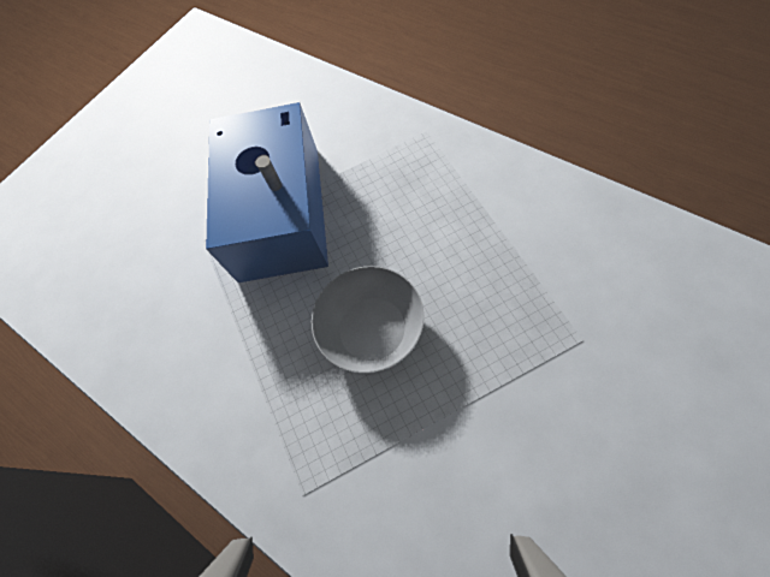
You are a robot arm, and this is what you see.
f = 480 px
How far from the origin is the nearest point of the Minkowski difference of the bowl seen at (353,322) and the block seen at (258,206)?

0.04 m

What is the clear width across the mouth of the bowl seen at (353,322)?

0.11 m

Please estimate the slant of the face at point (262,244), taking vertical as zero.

2°

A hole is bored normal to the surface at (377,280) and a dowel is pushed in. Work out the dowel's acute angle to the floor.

32°

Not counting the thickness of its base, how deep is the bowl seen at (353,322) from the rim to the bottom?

0.03 m

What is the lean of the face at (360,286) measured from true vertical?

37°

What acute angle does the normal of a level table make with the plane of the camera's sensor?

65°

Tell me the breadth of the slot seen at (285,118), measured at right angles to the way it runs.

0.01 m

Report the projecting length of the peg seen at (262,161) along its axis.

0.04 m

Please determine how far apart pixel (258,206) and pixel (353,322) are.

0.15 m

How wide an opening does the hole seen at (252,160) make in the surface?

0.04 m

